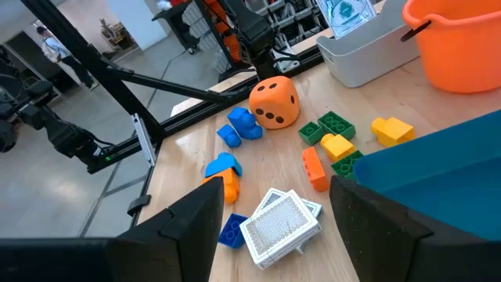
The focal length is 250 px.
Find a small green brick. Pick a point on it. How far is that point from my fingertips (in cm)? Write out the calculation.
Where the fingertips would meet: at (275, 185), depth ≈ 10.9 cm
Small green brick: at (310, 132), depth ≈ 44.0 cm
Ahead = object depth - fingertip depth = 44.0 - 10.9 = 33.1 cm
Right of the fingertips ≈ 9.2 cm
Down from the fingertips ≈ -3.6 cm
Straight-line distance = √(ahead² + right² + down²) = √(33.1² + 9.2² + (-3.6)²) = 34.5 cm
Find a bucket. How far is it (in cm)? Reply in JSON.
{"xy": [456, 24], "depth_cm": 28.9}
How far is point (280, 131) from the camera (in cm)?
51.7
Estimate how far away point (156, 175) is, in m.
0.620
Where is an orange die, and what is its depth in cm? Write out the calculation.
Location: (274, 99)
Edge pixels: (268, 78), (280, 127)
Apparent size = √((280 - 268)² + (127 - 78)²) = 50 px
True size ≈ 10.5 cm
Distance from the camera = focal length × true size / apparent size = 250 × 10.5 / 50 = 52.5 cm
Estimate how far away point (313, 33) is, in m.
2.088
